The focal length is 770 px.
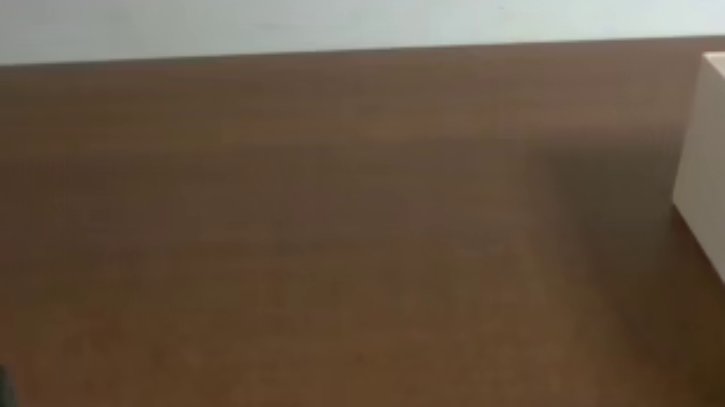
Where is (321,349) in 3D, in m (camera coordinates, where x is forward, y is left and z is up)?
(0.346, 0.018, -0.064)

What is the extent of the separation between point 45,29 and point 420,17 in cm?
29.3

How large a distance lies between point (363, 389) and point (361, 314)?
0.046m

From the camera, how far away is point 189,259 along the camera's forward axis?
1.314 feet

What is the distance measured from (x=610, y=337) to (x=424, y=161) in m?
0.171

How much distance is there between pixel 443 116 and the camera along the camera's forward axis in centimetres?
51.9

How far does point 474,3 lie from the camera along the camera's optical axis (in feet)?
1.971

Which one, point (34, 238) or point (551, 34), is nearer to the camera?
point (34, 238)

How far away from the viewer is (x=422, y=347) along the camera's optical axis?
346 mm

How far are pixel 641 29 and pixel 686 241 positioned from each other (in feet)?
0.931

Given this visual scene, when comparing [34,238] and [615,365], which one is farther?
[34,238]

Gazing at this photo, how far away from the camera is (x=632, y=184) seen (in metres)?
0.446

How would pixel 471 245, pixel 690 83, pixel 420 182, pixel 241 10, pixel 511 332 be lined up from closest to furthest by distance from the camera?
pixel 511 332
pixel 471 245
pixel 420 182
pixel 690 83
pixel 241 10

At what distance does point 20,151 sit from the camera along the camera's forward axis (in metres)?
0.494

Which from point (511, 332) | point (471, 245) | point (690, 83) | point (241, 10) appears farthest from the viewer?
point (241, 10)

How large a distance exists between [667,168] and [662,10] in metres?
0.217

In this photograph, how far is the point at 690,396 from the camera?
1.040ft

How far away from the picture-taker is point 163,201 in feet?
1.461

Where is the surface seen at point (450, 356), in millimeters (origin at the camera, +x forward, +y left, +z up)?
(340, -39, -66)

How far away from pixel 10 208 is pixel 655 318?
35.0 cm

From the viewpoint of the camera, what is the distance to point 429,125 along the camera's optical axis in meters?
0.511

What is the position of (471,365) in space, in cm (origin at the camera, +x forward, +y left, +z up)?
(33.5, -4.8, -6.9)

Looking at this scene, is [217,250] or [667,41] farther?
[667,41]
